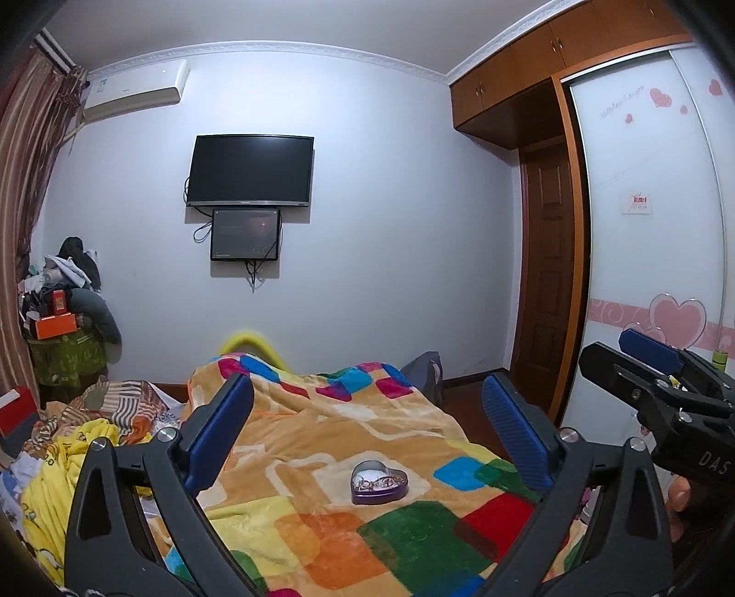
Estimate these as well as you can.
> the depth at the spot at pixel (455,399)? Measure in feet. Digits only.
6.4
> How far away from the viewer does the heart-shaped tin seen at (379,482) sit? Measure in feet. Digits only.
1.4
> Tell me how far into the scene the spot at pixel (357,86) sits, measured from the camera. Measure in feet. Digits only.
5.2
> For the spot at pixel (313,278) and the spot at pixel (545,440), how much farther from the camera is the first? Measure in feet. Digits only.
5.2
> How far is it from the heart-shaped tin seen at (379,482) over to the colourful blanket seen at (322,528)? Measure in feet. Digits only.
0.5
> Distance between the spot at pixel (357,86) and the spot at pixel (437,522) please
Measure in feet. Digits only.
7.2
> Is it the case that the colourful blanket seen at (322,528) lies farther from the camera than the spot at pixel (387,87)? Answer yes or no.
No.
